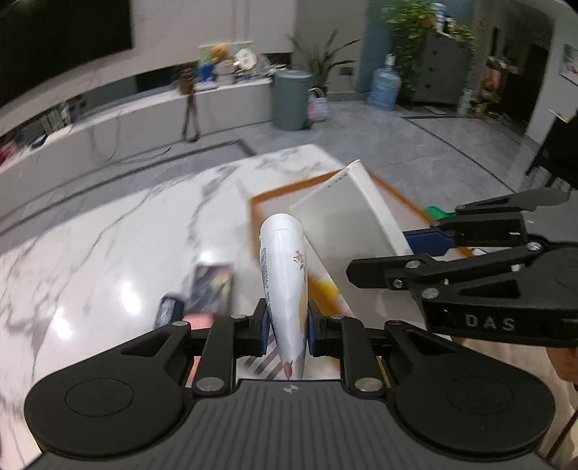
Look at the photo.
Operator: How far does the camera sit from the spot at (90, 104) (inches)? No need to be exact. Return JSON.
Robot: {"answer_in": 49}
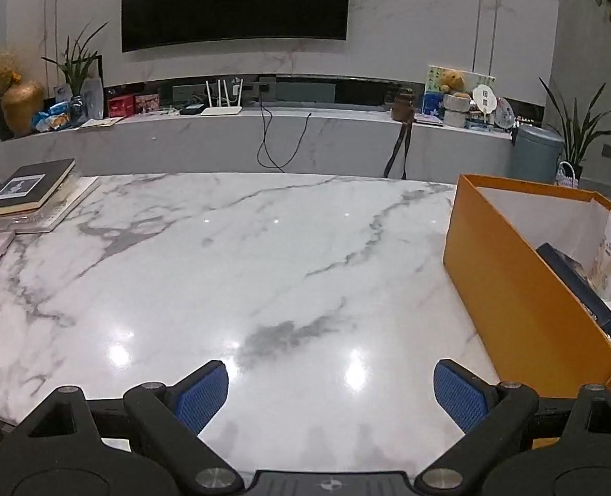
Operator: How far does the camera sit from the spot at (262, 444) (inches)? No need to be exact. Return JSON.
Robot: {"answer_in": 9}
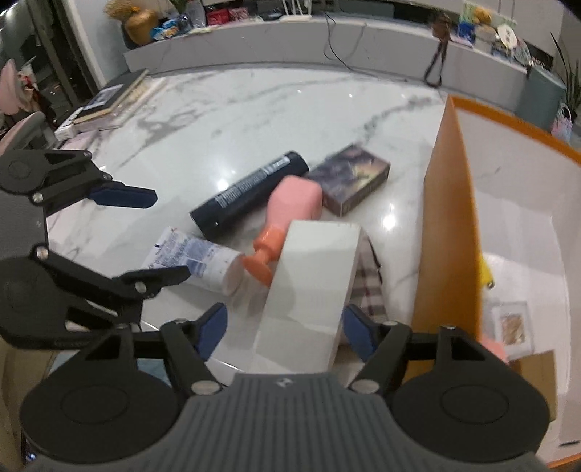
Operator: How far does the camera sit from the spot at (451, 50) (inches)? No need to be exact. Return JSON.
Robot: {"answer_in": 40}
